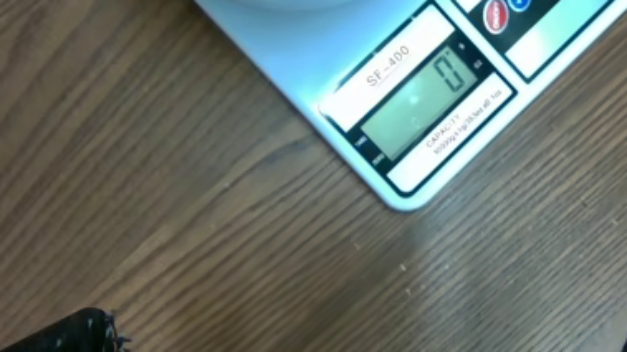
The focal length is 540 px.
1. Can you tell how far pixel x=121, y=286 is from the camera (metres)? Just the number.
0.252
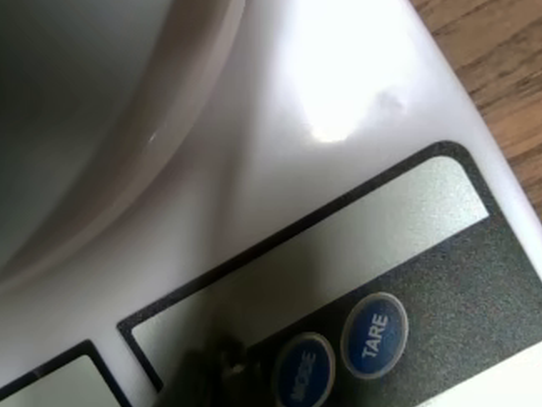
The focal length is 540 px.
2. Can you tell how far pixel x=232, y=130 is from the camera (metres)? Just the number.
0.095
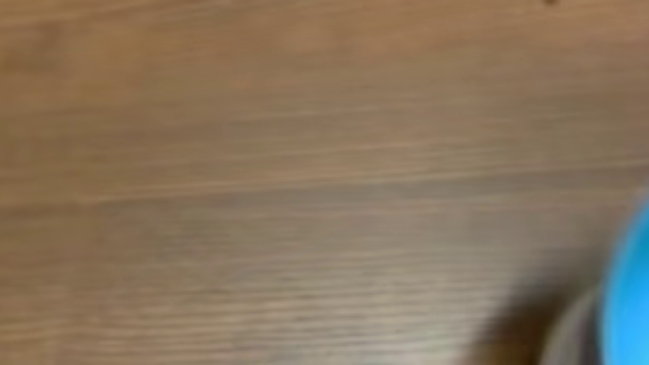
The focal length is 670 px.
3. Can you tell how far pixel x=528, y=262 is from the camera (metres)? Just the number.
0.319
